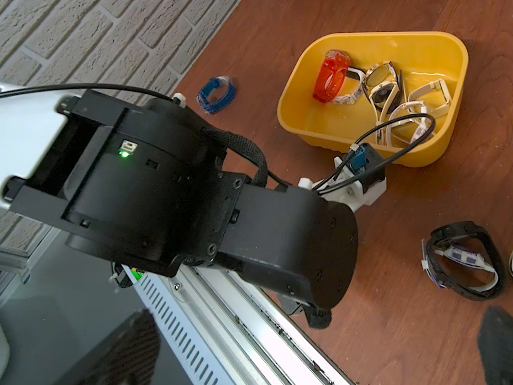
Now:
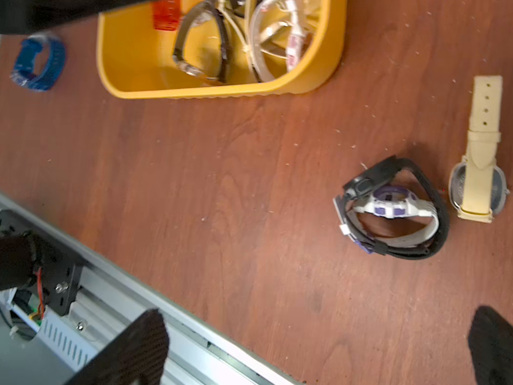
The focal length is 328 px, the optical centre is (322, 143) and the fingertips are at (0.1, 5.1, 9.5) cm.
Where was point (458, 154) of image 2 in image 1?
out of view
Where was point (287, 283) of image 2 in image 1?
[363, 299]
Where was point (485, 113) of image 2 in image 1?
out of view
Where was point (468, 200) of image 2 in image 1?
out of view
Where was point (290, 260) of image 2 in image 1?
[370, 282]
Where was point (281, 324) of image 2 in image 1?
[349, 330]
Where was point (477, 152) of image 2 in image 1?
out of view
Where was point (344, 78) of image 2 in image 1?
[442, 167]
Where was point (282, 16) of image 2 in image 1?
[412, 116]
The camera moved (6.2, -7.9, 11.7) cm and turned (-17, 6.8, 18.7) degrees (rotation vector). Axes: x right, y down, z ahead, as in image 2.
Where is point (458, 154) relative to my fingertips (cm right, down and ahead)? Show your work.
In image 1: out of view, so can't triangulate
Depth: about 23.4 cm
Right of the camera = (x - centre x) * depth / focal length = (458 - 322) * 23.4 / 328 = 9.7 cm
Down from the camera = (y - centre y) * depth / focal length = (154 - 143) * 23.4 / 328 = 0.8 cm
From the fingertips = (right, down, depth) - fingertips = (9.7, 0.8, 23.4) - (0.1, 5.1, 9.5) = (9.6, -4.3, 13.9) cm
If I closed now, would that point be between the fingertips? no
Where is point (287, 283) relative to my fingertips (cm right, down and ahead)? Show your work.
In image 1: (363, 299)
Lens distortion: small
Without the rotation = (363, 299) rotated by (17, -6.8, -18.7) degrees = (351, 179)
Disparity in y = 179 - 283 = -104 px
Pixels from centre = 179 - 143 = 36 px
Depth = (focal length * move down - pixels from centre * move ahead) / disparity = (328 * (-7.9) - 36 * 11.7) / (-104) = (-2591.2 - 421.2) / (-104) = -3012.4 / (-104) = 29.0 cm
Right of the camera: about -3.1 cm
Down from the camera: about 11.5 cm
From the fingertips = (right, down, depth) - fingertips = (-3.1, 11.5, 29.0) - (0.1, 5.1, 9.5) = (-3.2, 6.4, 19.5) cm
If I closed now, would that point be between the fingertips? no
